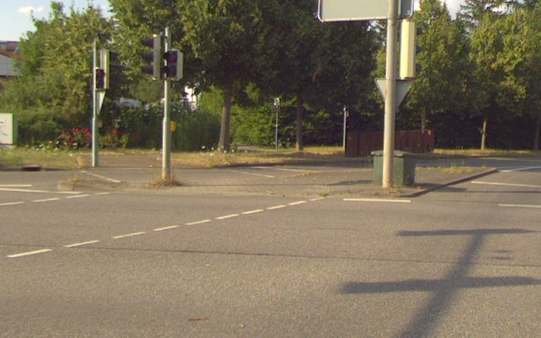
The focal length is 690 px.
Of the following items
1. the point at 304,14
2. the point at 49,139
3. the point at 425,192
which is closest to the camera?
the point at 425,192

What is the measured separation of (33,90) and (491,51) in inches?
977

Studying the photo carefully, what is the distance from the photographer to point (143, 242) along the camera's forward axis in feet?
27.2

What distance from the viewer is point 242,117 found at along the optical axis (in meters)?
41.0

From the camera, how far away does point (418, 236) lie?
8.83 meters

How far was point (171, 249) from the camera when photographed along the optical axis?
7777 mm

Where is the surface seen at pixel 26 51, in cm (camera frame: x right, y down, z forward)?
(-1367, -641, 3981)

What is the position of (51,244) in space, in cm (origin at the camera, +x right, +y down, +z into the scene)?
(-248, 83, 813)

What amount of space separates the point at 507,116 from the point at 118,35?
27.0 meters

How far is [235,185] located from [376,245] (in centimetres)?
693

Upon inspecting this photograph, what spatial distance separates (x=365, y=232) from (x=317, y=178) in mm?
7398

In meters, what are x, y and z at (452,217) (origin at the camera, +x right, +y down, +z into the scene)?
(2.83, 0.72, 10.57)

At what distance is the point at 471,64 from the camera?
116 feet

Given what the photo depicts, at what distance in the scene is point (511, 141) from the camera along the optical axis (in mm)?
43038

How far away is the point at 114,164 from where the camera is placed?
20.7 metres

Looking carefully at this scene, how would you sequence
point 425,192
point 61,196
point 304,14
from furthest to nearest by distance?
point 304,14
point 425,192
point 61,196

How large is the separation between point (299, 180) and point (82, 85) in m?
15.7

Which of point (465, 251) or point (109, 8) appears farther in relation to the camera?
point (109, 8)

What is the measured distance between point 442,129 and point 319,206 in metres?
31.3

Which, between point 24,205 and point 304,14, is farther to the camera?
point 304,14

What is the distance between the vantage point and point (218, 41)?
21.4 meters

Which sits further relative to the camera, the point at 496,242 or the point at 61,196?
the point at 61,196

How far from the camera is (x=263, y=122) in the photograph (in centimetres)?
3969
